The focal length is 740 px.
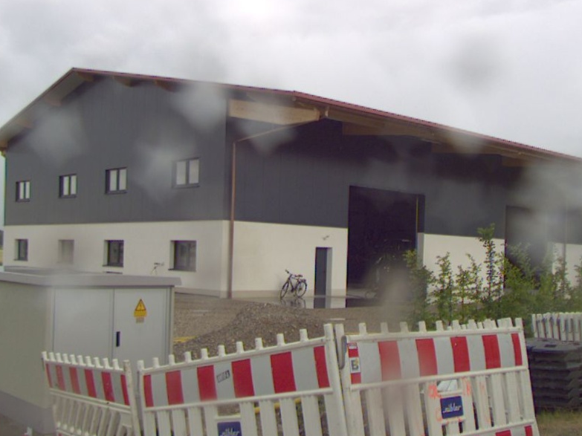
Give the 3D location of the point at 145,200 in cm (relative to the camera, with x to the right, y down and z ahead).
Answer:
(-674, -78, 3361)

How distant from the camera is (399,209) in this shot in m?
72.8

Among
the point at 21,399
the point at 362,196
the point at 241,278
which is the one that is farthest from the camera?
the point at 362,196

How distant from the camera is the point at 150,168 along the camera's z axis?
3331 centimetres

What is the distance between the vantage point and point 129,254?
113ft

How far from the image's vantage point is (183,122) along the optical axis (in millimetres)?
31695

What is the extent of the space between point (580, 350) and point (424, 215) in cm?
2957

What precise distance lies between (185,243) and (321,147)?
24.7 ft

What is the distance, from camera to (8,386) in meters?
9.57

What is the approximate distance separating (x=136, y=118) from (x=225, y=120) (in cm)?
667

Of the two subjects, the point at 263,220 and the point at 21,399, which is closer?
the point at 21,399

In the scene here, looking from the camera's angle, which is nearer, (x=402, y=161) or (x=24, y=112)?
(x=402, y=161)

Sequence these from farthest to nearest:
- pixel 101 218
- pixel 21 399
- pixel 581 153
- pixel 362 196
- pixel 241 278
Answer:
1. pixel 362 196
2. pixel 581 153
3. pixel 101 218
4. pixel 241 278
5. pixel 21 399

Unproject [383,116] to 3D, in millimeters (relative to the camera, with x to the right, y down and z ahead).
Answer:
(3425, -3636, 28208)

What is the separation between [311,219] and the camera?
32.9 metres

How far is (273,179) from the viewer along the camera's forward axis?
3129cm

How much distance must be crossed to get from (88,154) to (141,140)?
5086 millimetres

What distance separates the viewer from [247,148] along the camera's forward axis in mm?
30357

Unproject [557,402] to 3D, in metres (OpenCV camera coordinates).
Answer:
(3.35, 2.26, 9.45)

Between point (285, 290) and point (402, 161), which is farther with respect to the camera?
point (402, 161)

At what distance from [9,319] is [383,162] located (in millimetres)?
28418

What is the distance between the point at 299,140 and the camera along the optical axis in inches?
1278

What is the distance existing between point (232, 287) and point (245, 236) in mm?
2120
